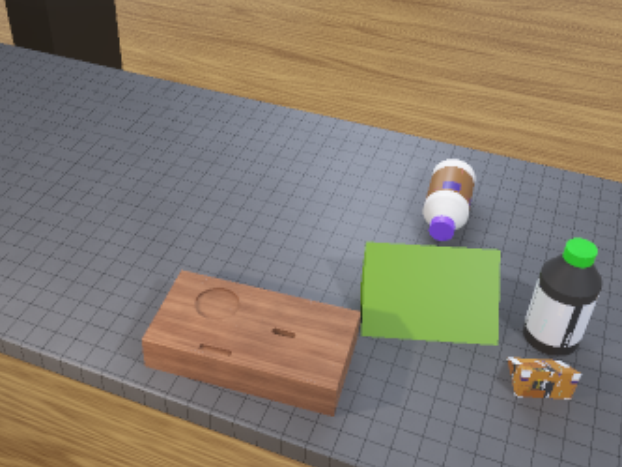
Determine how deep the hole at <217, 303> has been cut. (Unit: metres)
0.004
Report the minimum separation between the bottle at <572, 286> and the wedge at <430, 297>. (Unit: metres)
0.030
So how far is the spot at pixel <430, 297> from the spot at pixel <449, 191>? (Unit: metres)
0.169
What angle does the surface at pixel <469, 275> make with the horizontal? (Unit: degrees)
42
